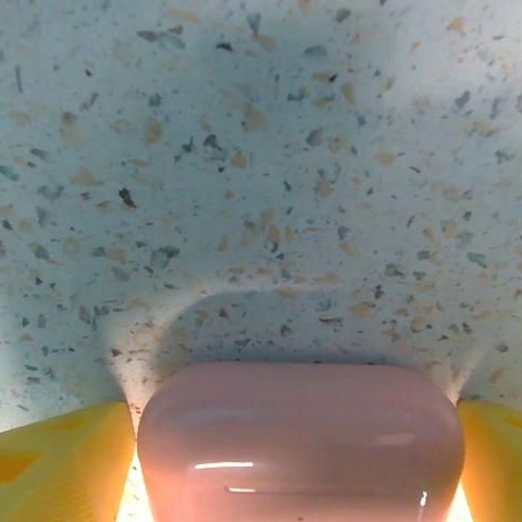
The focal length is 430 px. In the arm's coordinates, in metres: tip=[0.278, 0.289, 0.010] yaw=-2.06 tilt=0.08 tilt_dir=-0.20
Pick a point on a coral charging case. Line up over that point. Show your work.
Coral charging case: pixel (300, 440)
Going straight down, the gripper lands at: (291, 423)
Offset right in the image ≈ 0.002 m
Offset up in the image ≈ 0.010 m, after correcting for the viewing angle (in raw pixels, the point is below the landing spot)
Image right, in the arm's axes = (cos(yaw), sin(yaw)) = (cos(-2.06), sin(-2.06)) = (-0.470, -0.883)
Image up, in the arm's axes = (-sin(yaw), cos(yaw)) = (0.883, -0.470)
Move = offset right · image right + offset up · image up = 0.002 · (-0.470, -0.883) + 0.010 · (0.883, -0.470) = (0.008, -0.006) m
Target = tip + move = (0.278, 0.289) + (0.008, -0.006) = (0.286, 0.283) m
Length of the move = √(0.008² + (-0.006)²) = 0.010 m
Lined up before moving (within 0.02 m)? 0.010 < 0.02, so yes
